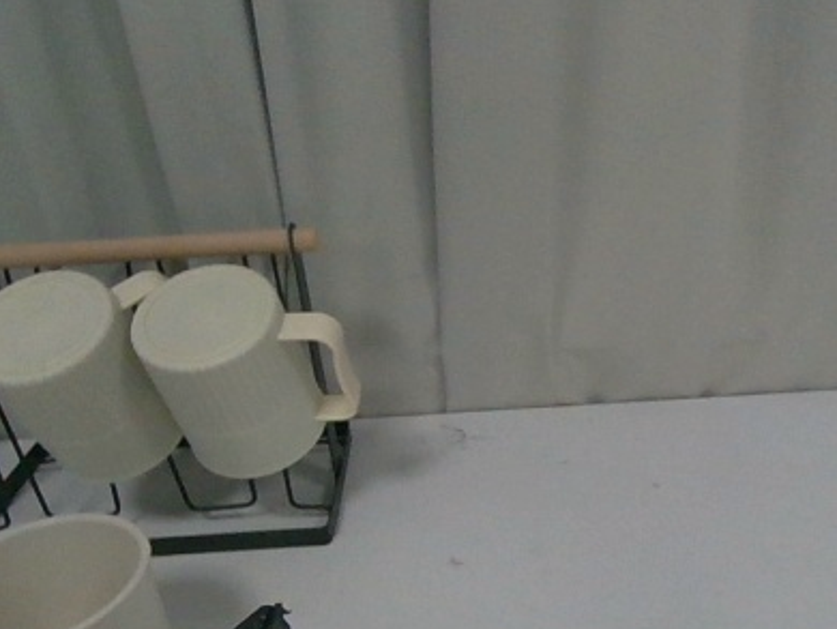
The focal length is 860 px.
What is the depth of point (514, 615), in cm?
46.6
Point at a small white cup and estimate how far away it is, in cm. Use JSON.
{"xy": [48, 344], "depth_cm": 41.0}
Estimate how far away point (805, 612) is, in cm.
46.4
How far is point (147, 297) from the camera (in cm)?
43.2
